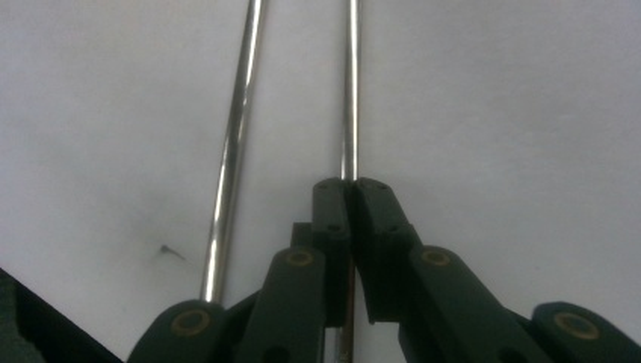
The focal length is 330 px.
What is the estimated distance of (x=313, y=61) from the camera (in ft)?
0.352

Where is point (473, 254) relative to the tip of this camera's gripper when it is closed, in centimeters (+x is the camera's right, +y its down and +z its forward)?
(4.5, 1.9, 0.3)

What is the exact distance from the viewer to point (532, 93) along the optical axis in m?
0.107

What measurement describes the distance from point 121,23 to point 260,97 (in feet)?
0.168

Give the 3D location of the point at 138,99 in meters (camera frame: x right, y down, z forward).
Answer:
(-0.061, -0.028, 0.110)

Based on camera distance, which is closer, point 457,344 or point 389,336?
point 457,344

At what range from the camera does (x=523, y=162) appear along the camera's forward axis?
0.362 feet

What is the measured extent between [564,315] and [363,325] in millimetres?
67

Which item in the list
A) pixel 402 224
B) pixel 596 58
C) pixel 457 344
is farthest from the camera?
pixel 596 58

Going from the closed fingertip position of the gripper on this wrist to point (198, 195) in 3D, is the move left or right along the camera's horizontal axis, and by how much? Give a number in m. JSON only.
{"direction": "left", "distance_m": 0.051}

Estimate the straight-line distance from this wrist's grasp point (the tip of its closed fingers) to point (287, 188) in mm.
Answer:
20

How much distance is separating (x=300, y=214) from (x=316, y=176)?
14 millimetres

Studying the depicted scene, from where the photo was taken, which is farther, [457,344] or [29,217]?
[29,217]

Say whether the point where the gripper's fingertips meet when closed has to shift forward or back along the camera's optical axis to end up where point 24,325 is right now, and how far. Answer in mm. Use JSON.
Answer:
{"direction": "forward", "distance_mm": 72}

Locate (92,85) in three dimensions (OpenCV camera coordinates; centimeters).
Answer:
(-7.6, -3.2, 11.0)

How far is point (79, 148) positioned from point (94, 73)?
26mm

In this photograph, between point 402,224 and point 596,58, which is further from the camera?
point 596,58

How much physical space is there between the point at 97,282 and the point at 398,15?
140 millimetres

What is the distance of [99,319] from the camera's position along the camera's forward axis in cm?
12.2

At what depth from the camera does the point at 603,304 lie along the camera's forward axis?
117 millimetres

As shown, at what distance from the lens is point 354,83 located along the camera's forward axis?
0.108m

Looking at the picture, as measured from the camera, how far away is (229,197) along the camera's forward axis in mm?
114

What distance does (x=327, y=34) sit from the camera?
0.106 m

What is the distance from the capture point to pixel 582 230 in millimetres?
113

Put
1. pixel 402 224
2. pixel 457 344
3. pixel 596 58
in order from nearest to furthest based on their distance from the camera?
pixel 457 344, pixel 402 224, pixel 596 58

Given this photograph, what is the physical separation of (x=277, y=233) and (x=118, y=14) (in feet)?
0.293

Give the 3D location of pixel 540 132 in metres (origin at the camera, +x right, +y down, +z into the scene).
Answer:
(0.073, -0.016, 0.109)
